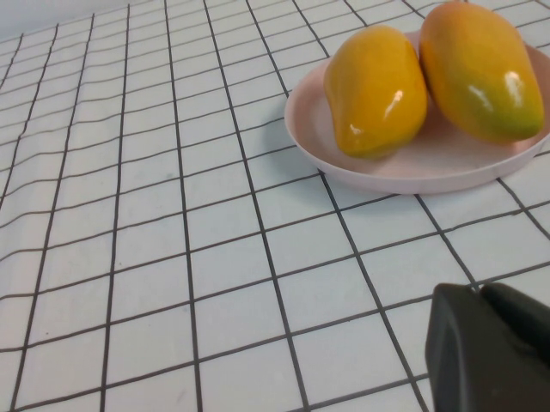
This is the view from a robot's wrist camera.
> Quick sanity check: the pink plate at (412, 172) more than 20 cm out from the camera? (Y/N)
Y
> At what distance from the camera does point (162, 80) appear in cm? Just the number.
51.0
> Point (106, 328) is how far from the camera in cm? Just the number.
29.4
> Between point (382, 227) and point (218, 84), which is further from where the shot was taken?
point (218, 84)
